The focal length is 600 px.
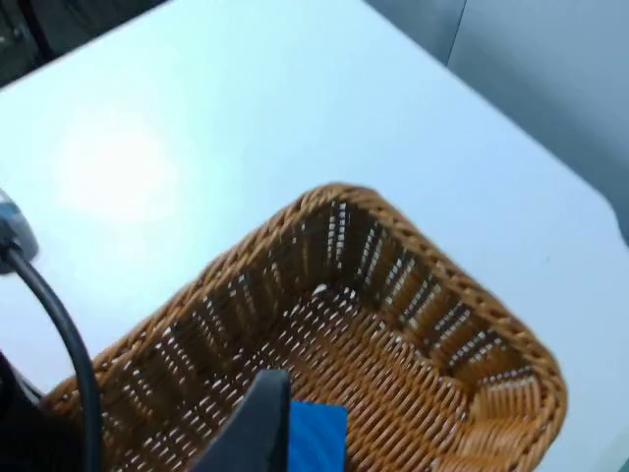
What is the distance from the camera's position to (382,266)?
46.9cm

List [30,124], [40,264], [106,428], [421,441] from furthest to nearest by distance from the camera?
[30,124] > [40,264] > [421,441] > [106,428]

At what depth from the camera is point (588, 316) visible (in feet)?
1.749

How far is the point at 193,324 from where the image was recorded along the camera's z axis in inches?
15.66

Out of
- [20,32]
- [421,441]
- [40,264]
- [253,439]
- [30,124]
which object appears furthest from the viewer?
[20,32]

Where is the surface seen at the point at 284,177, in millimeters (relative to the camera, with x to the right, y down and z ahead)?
(-28, -74, 583)

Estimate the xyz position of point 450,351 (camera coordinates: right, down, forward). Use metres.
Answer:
(0.105, 0.076, 0.461)

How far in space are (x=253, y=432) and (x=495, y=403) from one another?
37.2 cm

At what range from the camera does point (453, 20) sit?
699 mm

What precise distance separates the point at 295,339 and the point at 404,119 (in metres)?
0.271

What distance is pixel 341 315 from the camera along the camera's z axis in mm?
509

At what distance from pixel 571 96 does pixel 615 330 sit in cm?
24.8

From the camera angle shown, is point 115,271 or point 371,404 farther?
point 115,271

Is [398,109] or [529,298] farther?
[398,109]

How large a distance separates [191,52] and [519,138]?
35.9cm

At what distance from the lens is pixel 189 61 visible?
2.118 ft

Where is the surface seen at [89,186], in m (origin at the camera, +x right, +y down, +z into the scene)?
(-0.209, -0.063, 0.565)

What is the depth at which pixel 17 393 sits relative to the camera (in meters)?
0.255

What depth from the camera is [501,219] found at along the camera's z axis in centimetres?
57.4

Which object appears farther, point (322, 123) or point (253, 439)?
point (322, 123)

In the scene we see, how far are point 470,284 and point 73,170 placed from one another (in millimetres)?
387

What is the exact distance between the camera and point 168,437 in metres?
0.456
